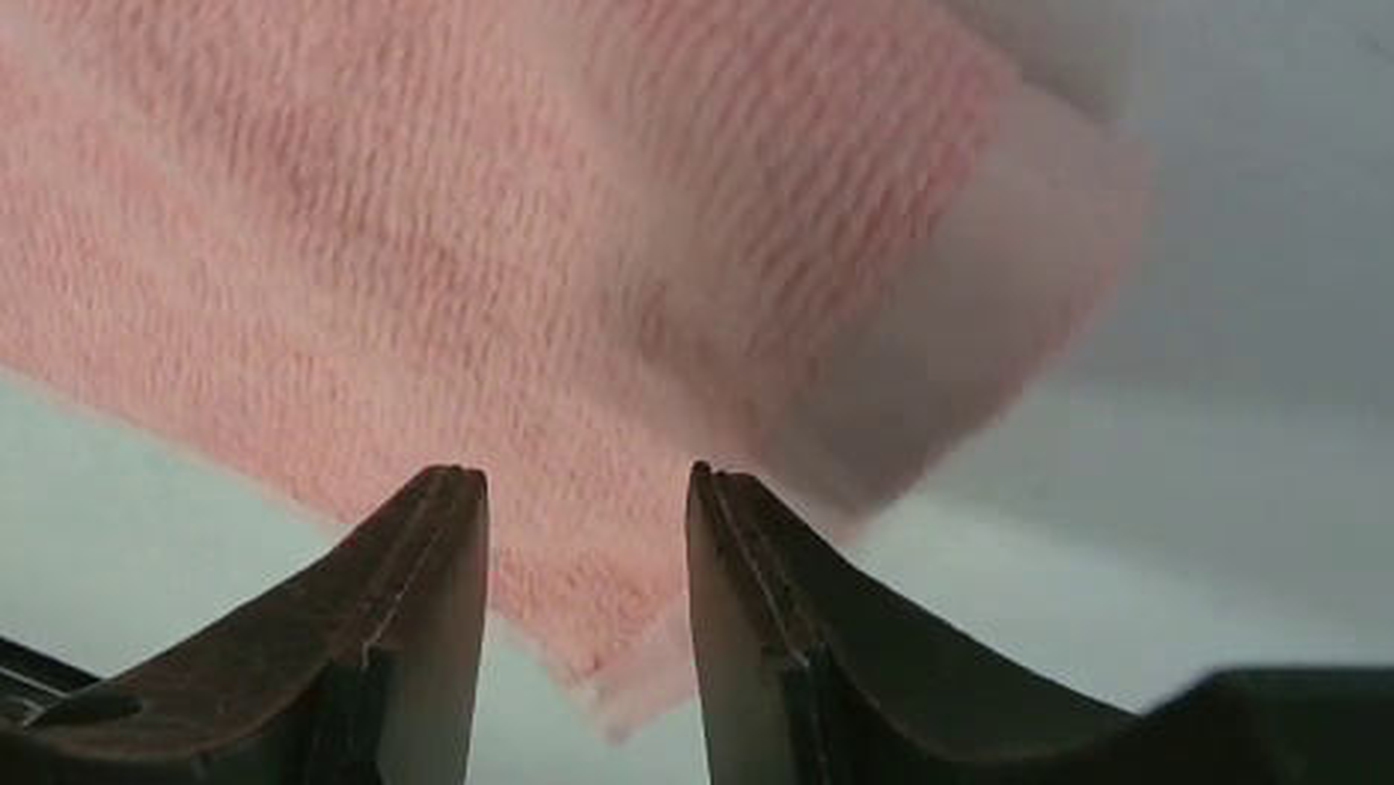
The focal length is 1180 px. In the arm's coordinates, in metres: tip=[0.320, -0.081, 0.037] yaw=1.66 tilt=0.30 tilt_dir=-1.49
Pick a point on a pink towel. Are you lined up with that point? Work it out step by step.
Pink towel: at (161, 7)
Spot straight below the gripper: (609, 360)
Gap right in the picture ≈ -0.062 m
Gap up in the picture ≈ 0.040 m
Picture right, in the arm's axes = (cos(yaw), sin(yaw)) = (cos(1.66), sin(1.66)) = (-0.089, 0.996)
Picture up, in the arm's axes = (-sin(yaw), cos(yaw)) = (-0.996, -0.089)
Move = gap right × picture right + gap up × picture up = -0.062 × (-0.089, 0.996) + 0.040 × (-0.996, -0.089) = (-0.034, -0.065) m
New position = tip + move = (0.320, -0.081) + (-0.034, -0.065) = (0.286, -0.146) m
Distance to move = √((-0.034)² + (-0.065)²) = 0.073 m
Lined up (within 0.02 m)? 0.073 ≥ 0.02, so no
